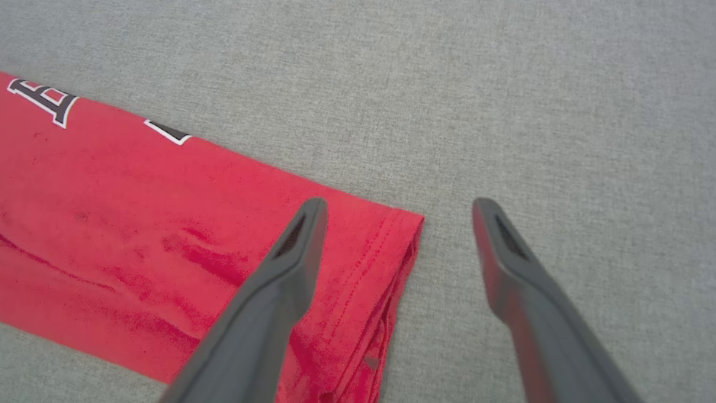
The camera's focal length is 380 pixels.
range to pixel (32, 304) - 22cm
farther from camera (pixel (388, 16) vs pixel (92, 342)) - pixel (388, 16)
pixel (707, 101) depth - 20cm
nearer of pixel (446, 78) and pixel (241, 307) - pixel (241, 307)
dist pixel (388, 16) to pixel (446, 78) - 7cm
